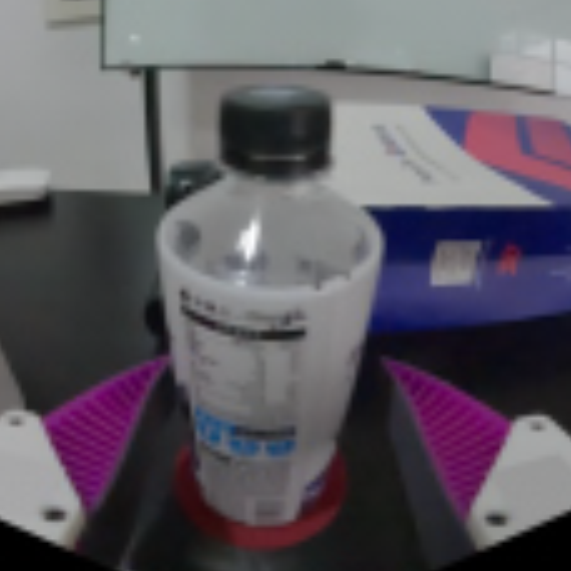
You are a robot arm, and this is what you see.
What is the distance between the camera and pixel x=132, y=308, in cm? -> 33.2cm
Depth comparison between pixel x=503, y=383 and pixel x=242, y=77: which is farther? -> pixel x=242, y=77
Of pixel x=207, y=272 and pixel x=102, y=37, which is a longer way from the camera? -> pixel x=102, y=37
